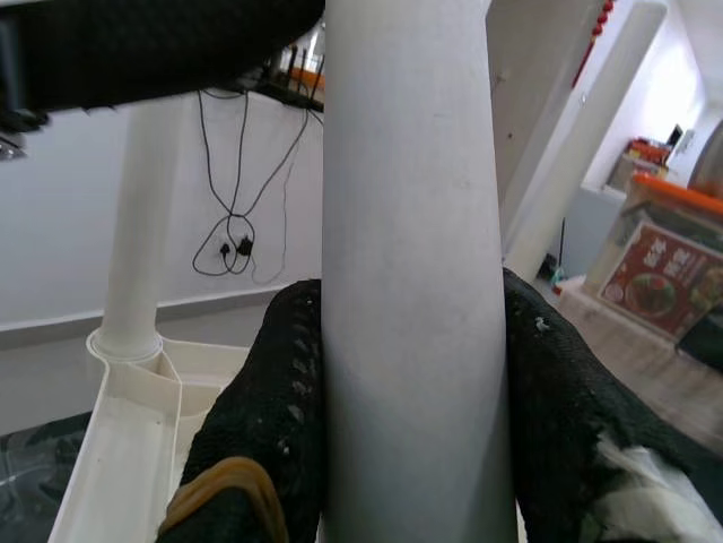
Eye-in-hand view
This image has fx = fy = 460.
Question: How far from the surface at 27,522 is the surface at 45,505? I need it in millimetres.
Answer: 13

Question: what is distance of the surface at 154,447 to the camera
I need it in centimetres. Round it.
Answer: 33

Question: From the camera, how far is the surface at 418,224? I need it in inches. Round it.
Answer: 3

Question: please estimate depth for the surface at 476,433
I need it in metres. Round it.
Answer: 0.07

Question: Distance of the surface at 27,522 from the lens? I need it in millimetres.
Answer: 274

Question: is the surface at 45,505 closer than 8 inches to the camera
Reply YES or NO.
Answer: NO.

